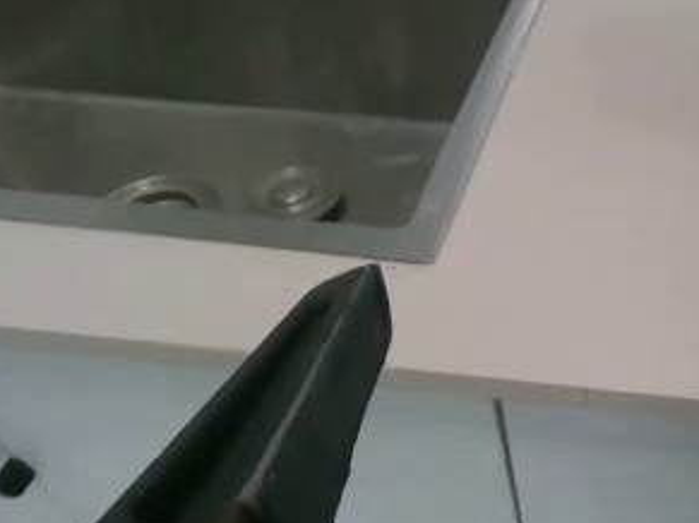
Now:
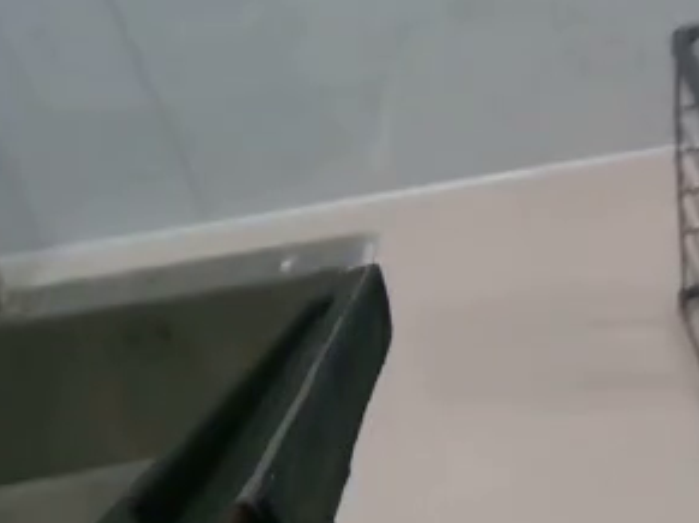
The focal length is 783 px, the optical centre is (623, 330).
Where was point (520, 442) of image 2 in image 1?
[684, 174]
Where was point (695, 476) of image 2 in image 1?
out of view
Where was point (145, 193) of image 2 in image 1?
out of view
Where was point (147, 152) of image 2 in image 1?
out of view
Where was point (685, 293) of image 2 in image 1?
out of view
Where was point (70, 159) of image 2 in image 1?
out of view
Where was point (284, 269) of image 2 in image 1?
out of view
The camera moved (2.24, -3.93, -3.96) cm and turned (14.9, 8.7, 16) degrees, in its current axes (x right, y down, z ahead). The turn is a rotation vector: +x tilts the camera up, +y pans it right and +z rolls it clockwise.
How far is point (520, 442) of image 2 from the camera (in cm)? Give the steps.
Match in image 1: (684, 174)
Lens distortion: small
Corrected for the turn = (684, 174) rotated by (-14.9, -8.7, -16) degrees = (549, 383)
Disparity in y = 383 - 442 = -59 px
Pixels from centre = 383 - 330 = 53 px
Depth = (focal length × move down - pixels from centre × move ahead) / disparity = (783 × (-3.93) - 53 × (-3.96)) / (-59) = (-3077.19 - (-209.88)) / (-59) = -2867.31 / (-59) = 48.6 cm
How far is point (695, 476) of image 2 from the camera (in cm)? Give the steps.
Match in image 1: out of view, so can't triangulate
Estimated depth ≈ 44.3 cm
